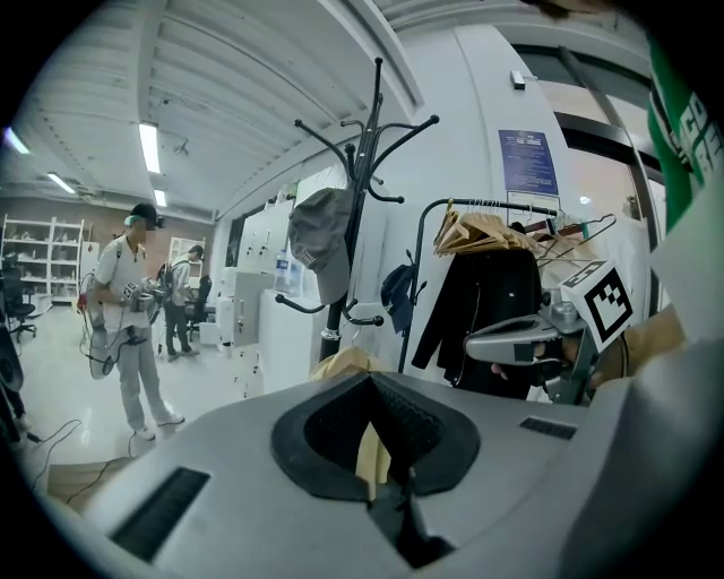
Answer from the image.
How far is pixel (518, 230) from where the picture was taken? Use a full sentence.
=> Seen from the camera, pixel (518, 230) lies at a depth of 47.6cm.
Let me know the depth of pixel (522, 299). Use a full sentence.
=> From the viewpoint of this photo, pixel (522, 299) is 47.0cm away.
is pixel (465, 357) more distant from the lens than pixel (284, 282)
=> no
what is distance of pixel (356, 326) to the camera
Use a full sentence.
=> The estimated depth of pixel (356, 326) from the camera is 80.2cm.
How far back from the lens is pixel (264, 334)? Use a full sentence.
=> Pixel (264, 334) sits 83.4cm from the camera.
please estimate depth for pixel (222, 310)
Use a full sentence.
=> Relative to the camera, pixel (222, 310) sits at a depth of 193.9cm.
